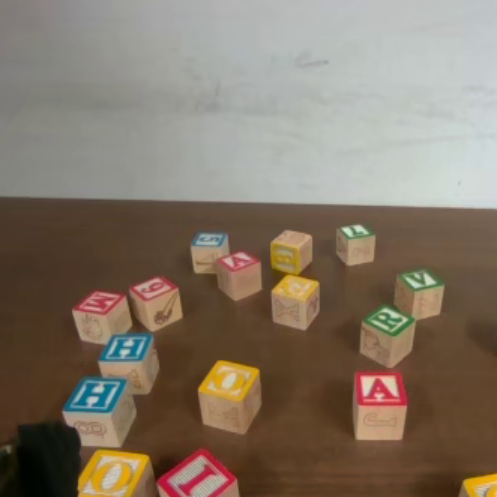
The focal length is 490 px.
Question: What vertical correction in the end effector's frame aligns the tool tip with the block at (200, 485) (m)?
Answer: down: 0.132 m

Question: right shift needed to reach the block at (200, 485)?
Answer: no

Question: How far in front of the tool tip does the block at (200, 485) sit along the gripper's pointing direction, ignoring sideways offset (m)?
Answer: 0.101 m

